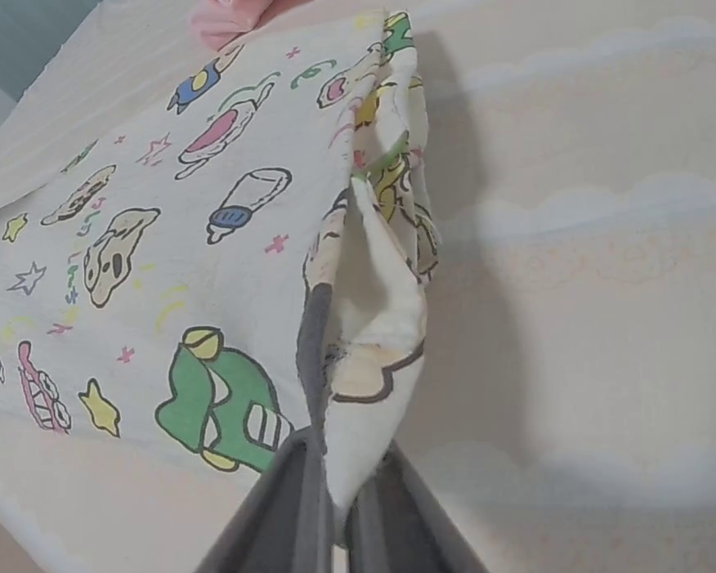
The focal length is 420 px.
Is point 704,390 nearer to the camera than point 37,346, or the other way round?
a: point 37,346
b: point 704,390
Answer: b
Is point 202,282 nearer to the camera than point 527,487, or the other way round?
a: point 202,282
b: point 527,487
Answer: b
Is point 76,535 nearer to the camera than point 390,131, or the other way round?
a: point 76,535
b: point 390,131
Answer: b
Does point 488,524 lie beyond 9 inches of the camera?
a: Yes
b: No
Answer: b
